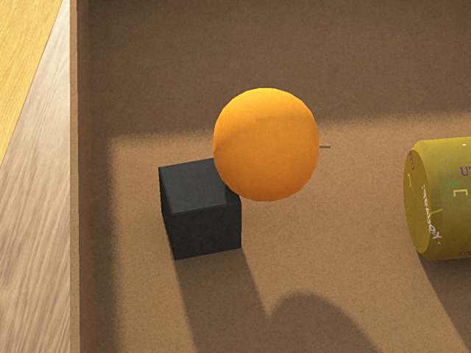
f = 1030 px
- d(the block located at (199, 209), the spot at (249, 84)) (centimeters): 21.1
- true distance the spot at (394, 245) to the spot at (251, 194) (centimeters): 12.9
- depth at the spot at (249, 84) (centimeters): 91.2
